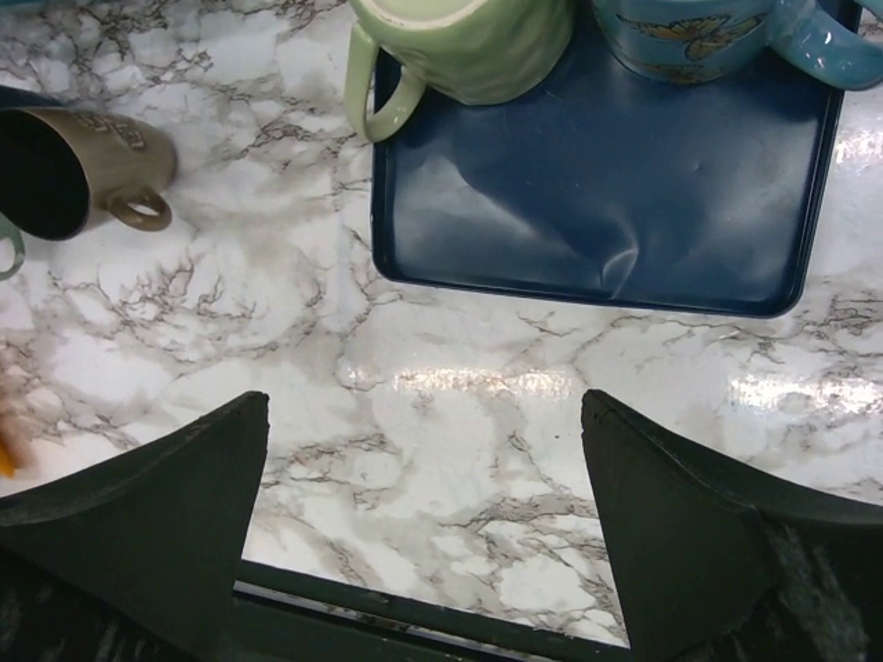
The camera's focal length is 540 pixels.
Prompt: To place the blue butterfly mug located at (685, 42) at the blue tray located at (611, 186), would a person move it down or up in the picture?
Options: up | down
Response: down

Prompt: In image coordinates, is the end effector's position right of the blue butterfly mug located at (685, 42)?
Options: No | Yes
Response: No

Prompt: Relative to the gripper, is the blue tray located at (611, 186) on the right or the left in this photo?
Options: left | right
Response: right

